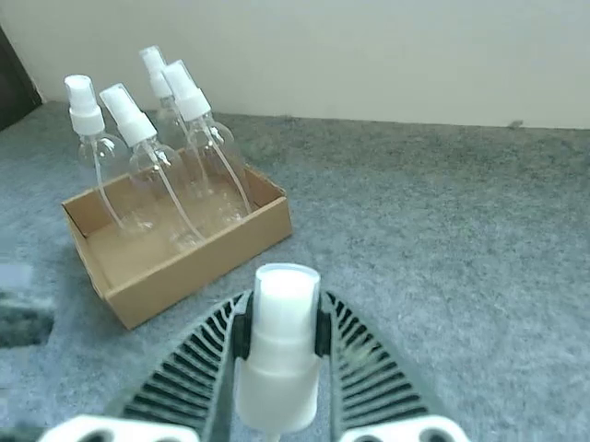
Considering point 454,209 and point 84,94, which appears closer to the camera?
point 84,94

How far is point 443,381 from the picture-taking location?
243mm

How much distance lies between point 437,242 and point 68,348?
287 mm

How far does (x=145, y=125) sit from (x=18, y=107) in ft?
1.712

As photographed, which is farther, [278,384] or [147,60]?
[147,60]

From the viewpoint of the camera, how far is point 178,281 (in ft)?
1.005

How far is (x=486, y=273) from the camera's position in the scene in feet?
0.976

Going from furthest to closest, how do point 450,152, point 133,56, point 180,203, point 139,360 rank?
point 133,56 → point 450,152 → point 180,203 → point 139,360

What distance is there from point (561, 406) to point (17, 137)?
0.714 metres

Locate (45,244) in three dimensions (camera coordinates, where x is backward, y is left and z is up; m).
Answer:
(-0.401, 0.250, -0.022)

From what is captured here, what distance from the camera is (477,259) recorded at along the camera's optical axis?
12.17 inches

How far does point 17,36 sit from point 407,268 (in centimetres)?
68.6

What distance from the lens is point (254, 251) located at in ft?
1.119

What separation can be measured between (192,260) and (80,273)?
12.8 centimetres

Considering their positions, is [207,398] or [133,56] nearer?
[207,398]

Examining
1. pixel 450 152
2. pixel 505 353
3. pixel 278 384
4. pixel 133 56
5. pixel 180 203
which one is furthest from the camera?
pixel 133 56

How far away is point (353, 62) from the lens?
18.03 inches

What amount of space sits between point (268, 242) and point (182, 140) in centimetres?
11.9

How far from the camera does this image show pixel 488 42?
395 millimetres

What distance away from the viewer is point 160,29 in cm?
52.6

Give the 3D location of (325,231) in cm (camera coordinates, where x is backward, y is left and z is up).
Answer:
(-35.7, -1.7, -0.9)

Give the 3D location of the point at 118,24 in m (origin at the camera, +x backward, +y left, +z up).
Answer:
(-0.547, 0.246, 0.259)

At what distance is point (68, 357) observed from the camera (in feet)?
0.968
